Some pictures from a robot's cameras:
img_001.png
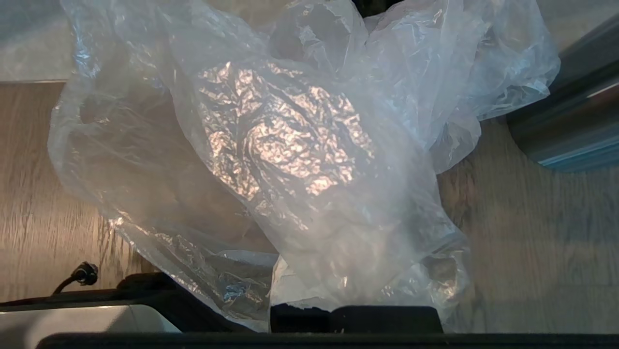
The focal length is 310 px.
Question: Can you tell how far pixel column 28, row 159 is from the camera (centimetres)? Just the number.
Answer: 68.2

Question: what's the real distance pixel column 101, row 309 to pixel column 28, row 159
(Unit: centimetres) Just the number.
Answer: 51.8

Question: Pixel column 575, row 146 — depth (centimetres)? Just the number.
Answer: 54.8

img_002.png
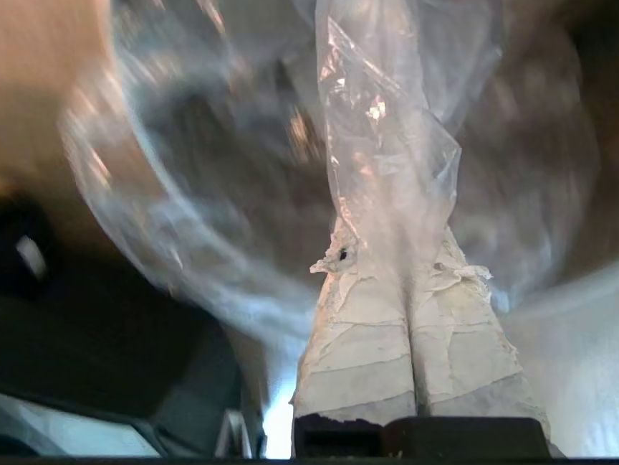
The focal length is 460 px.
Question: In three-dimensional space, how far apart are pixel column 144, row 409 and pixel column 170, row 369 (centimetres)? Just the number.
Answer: 5.8

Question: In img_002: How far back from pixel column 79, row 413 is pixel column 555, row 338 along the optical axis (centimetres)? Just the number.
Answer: 22.0

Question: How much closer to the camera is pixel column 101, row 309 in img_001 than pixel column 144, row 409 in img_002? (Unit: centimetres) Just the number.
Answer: 7.1

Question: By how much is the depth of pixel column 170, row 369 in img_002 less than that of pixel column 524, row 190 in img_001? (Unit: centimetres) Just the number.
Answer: 11.3

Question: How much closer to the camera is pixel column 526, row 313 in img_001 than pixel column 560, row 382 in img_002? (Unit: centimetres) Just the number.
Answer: 11.0

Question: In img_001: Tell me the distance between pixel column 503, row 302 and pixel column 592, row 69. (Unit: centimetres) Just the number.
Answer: 42.4

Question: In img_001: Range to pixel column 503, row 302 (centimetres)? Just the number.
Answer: 58.5

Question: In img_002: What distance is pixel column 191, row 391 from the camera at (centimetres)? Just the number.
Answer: 51.7

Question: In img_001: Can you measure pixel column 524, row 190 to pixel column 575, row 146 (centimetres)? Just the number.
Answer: 11.3

